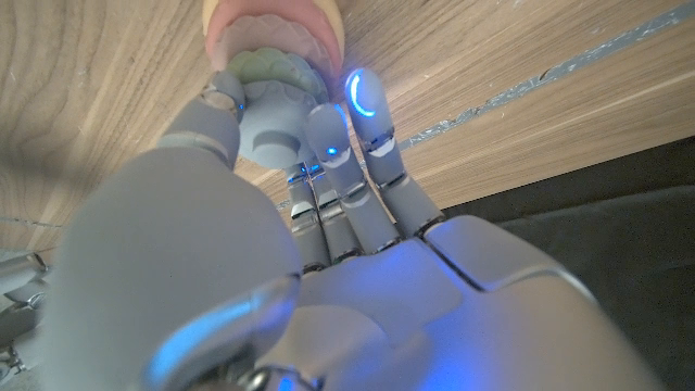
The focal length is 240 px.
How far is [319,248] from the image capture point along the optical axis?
12.5 cm

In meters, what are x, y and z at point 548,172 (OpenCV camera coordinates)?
(0.331, -0.042, 0.388)

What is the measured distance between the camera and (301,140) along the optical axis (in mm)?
135

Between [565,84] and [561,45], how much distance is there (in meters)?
0.053

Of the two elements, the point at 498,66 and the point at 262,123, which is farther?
the point at 498,66

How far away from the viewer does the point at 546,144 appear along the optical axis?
1.054 feet

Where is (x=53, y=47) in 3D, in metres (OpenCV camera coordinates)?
(-0.201, -0.099, 0.170)

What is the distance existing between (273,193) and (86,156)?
0.705ft

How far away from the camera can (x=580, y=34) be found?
19.0 centimetres

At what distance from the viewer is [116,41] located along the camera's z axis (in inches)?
6.68

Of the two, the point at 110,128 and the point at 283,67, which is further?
the point at 110,128

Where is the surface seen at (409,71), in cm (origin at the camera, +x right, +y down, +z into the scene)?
(5.8, -10.2, 20.7)

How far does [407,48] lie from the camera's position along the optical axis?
18.9 cm

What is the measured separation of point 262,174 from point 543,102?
0.334m

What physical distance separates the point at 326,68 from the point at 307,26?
21 mm

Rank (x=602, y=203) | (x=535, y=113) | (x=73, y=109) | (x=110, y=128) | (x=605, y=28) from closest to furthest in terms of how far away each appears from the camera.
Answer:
(x=605, y=28) < (x=73, y=109) < (x=110, y=128) < (x=535, y=113) < (x=602, y=203)

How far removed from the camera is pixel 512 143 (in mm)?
314

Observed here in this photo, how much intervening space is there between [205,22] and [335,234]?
0.138 meters

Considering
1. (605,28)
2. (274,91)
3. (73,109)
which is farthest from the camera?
(73,109)

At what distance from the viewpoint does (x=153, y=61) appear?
0.183 meters

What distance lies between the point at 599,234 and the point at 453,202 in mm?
203

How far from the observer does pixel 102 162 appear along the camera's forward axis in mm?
288

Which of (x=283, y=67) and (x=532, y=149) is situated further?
(x=532, y=149)
